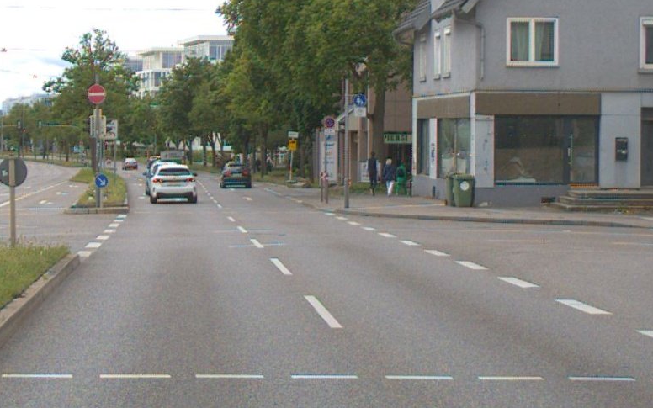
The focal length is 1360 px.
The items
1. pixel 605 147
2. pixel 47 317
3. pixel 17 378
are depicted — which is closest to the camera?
pixel 17 378

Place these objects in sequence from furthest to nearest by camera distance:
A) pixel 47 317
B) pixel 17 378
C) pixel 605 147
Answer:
pixel 605 147 → pixel 47 317 → pixel 17 378

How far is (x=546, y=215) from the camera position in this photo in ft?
129

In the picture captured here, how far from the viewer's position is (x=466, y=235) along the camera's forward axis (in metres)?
30.8

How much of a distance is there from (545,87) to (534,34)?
1.72 metres

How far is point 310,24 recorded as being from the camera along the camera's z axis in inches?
2350

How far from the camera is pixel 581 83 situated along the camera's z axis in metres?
44.6

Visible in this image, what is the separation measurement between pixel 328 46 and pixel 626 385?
161 ft

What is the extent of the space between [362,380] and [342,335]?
249cm

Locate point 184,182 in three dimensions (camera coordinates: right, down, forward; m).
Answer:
(-5.41, -0.75, 51.74)

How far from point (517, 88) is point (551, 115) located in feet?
4.79

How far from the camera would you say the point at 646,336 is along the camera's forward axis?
12.9 meters

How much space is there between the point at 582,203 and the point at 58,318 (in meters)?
31.7

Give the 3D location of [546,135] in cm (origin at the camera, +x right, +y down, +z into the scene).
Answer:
(818, -246, 5142)

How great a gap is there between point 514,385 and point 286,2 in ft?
191

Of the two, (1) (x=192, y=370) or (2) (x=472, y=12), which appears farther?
(2) (x=472, y=12)

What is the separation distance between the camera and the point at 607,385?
995 cm

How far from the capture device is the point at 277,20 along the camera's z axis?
61.0 metres

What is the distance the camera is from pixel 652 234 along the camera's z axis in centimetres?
3397

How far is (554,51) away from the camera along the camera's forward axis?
1752 inches

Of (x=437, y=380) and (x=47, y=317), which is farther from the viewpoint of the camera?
(x=47, y=317)

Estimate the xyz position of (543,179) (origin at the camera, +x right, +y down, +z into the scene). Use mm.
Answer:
(6987, -764, 44740)

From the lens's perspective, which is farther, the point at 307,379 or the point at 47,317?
the point at 47,317
